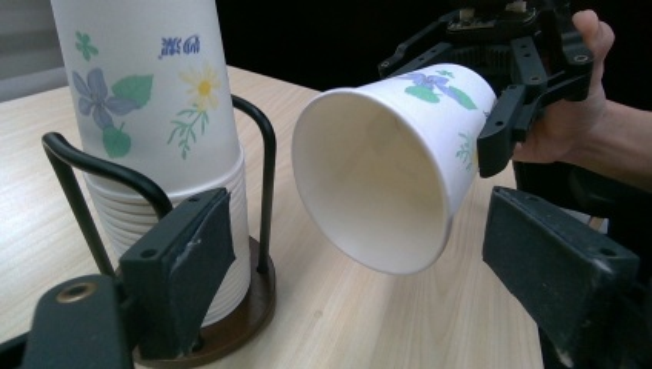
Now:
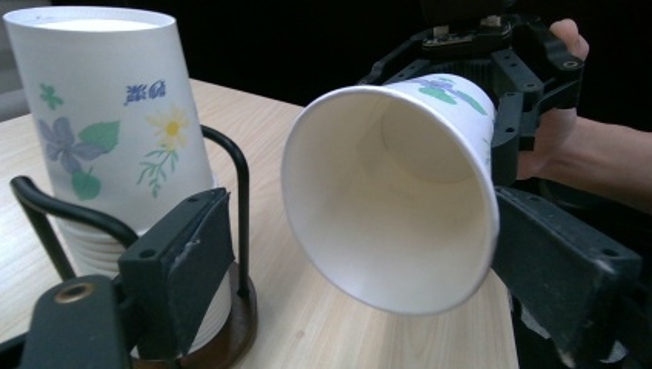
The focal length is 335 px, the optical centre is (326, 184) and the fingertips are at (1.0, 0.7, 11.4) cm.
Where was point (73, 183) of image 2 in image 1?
[103, 139]
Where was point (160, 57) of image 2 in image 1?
[196, 11]
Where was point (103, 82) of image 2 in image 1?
[139, 32]
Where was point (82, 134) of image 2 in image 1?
[115, 87]
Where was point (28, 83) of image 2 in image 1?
[63, 31]
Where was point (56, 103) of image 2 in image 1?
[90, 53]
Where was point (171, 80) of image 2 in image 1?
[205, 37]
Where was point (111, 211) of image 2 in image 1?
[141, 169]
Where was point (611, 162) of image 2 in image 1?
[643, 151]
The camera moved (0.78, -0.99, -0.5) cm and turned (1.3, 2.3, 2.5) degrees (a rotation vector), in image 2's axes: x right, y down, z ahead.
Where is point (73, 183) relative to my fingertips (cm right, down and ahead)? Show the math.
In image 1: (103, 139)
Lens distortion: small
With the camera's turn undone = (103, 139) rotated by (-1.3, -2.3, -2.5) degrees = (82, 156)
Shift in y = 156 - 183 = -27 px
Pixels from centre = 156 - 184 = -28 px
Depth = (focal length * move down - pixels from centre * move ahead) / shift = (335 * (-0.99) - (-28) * (-0.5)) / (-27) = (-331.65 - 14) / (-27) = -345.65 / (-27) = 12.8 cm
Right of the camera = (x - centre x) * depth / focal length = (73 - 326) * 12.8 / 335 = -9.7 cm
Down from the camera = (y - centre y) * depth / focal length = (183 - 184) * 12.8 / 335 = 0.0 cm
From the fingertips = (right, down, depth) - fingertips = (-9.7, 0.0, 12.8) - (1.0, 0.7, 11.4) = (-10.7, -0.7, 1.4) cm
Would the fingertips close on that exact spot? no
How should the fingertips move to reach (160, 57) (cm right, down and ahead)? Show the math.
In image 1: (196, 11)
Lens distortion: small
With the camera's turn undone = (196, 11) rotated by (-1.3, -2.3, -2.5) degrees = (174, 24)
Shift in y = 24 - 57 = -33 px
Pixels from centre = 24 - 184 = -160 px
Depth = (focal length * move down - pixels from centre * move ahead) / shift = (335 * (-0.99) - (-160) * (-0.5)) / (-33) = (-331.65 - 80) / (-33) = -411.65 / (-33) = 12.5 cm
Right of the camera = (x - centre x) * depth / focal length = (160 - 326) * 12.5 / 335 = -6.2 cm
Down from the camera = (y - centre y) * depth / focal length = (57 - 184) * 12.5 / 335 = -4.7 cm
From the fingertips = (right, down, depth) - fingertips = (-6.2, -4.7, 12.5) - (1.0, 0.7, 11.4) = (-7.2, -5.4, 1.1) cm
Would the fingertips close on that exact spot? no
